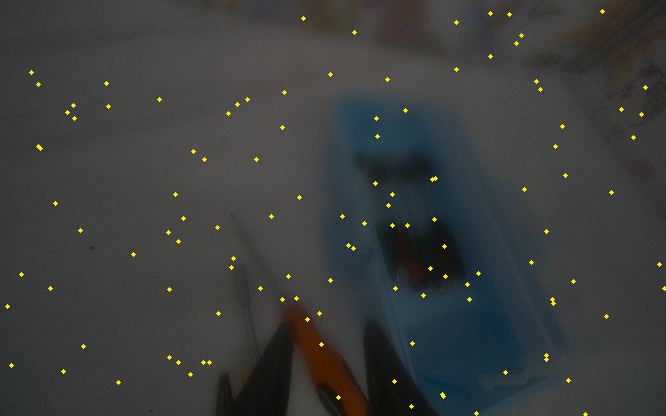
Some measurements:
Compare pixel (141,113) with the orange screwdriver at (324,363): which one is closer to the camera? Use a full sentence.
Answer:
In the comparison between pixel (141,113) and the orange screwdriver at (324,363), the closer to the camera is the orange screwdriver at (324,363).
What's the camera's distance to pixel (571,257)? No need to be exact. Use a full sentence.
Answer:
The estimated depth of pixel (571,257) from the camera is 33 centimeters.
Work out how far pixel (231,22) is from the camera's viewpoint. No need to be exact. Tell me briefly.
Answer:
Pixel (231,22) is at a depth of 34 centimeters.
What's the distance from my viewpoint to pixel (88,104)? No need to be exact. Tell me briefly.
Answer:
The camera is separated from pixel (88,104) by 24 centimeters.
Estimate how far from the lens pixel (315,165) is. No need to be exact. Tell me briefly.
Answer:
The camera's distance to pixel (315,165) comes out to 28 centimeters.
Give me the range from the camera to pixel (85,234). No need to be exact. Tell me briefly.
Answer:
In camera coordinates, pixel (85,234) has a depth of 19 centimeters.
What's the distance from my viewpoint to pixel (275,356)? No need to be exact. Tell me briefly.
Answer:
The camera's distance to pixel (275,356) comes out to 7 centimeters.
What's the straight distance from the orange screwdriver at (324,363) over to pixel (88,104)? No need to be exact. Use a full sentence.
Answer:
The vector from the orange screwdriver at (324,363) to pixel (88,104) has a length of 33 centimeters.
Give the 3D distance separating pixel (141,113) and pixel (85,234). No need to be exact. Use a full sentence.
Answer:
A straight line from pixel (141,113) to pixel (85,234) would be 13 centimeters long.
